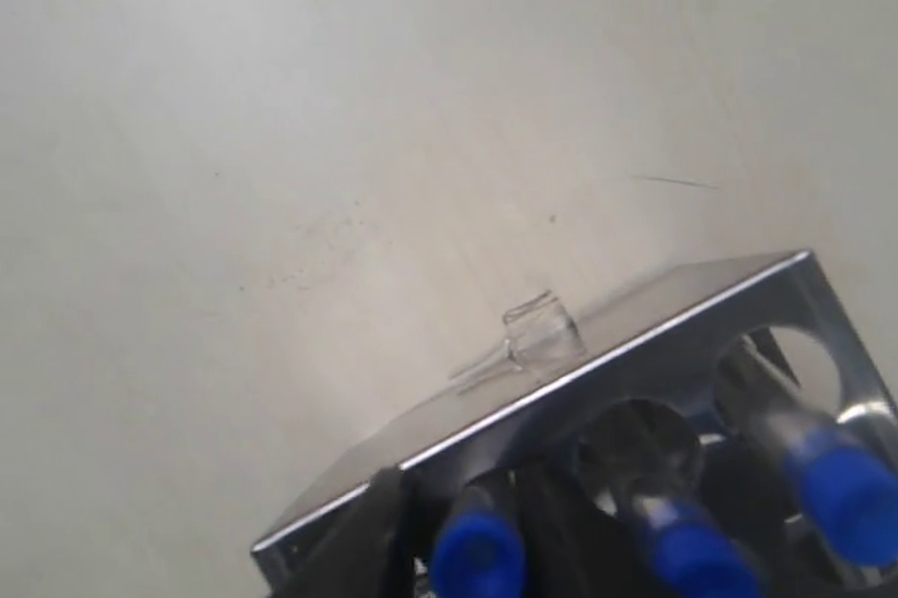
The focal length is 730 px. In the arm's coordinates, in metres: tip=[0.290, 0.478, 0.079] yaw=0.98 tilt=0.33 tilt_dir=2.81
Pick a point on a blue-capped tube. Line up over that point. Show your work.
Blue-capped tube: at (480, 566)
Going straight down, the gripper lands at: (470, 519)
Offset right in the image ≈ 0.003 m
Offset up in the image ≈ 0.001 m
Image right, in the arm's axes = (cos(yaw), sin(yaw)) = (cos(0.98), sin(0.98)) = (0.557, 0.830)
Image up, in the arm's axes = (-sin(yaw), cos(yaw)) = (-0.830, 0.557)
Move = offset right · image right + offset up · image up = 0.003 · (0.557, 0.830) + 0.001 · (-0.830, 0.557) = (0.001, 0.003) m
Goal = tip + move = (0.290, 0.478) + (0.001, 0.003) = (0.291, 0.481) m
Length of the move = √(0.001² + 0.003²) = 0.003 m
Lined up to begin with (within 0.02 m)? 0.003 < 0.02, so yes
